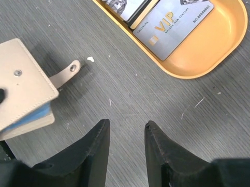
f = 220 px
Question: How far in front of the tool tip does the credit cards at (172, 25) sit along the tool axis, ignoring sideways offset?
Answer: Roughly 15.5 cm ahead of the tips.

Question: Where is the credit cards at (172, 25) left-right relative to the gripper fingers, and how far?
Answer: Best guess: 5.4 cm right.

